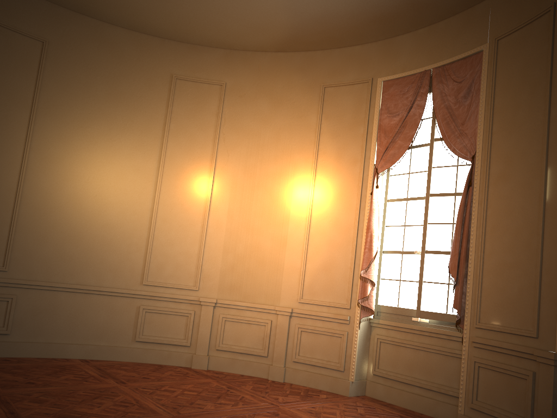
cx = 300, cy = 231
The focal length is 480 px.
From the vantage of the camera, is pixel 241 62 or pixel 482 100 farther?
pixel 241 62

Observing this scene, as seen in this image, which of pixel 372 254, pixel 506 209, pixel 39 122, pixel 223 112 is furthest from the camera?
pixel 223 112

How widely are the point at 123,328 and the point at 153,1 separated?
156 inches

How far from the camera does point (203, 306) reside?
242 inches

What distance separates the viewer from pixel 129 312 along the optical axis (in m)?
6.10

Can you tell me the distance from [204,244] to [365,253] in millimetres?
2173

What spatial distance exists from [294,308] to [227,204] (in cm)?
162

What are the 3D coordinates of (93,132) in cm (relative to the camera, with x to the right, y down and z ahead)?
(-262, -125, 611)

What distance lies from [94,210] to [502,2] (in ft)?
16.9

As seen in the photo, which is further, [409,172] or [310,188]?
[310,188]

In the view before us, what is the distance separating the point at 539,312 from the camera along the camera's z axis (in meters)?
3.80

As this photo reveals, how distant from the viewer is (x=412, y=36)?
223 inches

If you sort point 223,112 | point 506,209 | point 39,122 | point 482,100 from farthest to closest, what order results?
point 223,112 → point 39,122 → point 482,100 → point 506,209

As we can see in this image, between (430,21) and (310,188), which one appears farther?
(310,188)

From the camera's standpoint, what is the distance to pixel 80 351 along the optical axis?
587 cm

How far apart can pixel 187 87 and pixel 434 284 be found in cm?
410

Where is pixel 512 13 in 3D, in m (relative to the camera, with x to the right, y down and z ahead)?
(2.01, -2.07, 4.59)

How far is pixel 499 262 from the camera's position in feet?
14.1

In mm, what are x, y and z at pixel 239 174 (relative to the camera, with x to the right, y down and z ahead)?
(-809, -752, 6382)

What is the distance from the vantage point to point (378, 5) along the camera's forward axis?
5.22 metres

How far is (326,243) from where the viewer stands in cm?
591

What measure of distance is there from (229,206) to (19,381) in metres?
3.03

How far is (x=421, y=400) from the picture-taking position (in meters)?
5.02
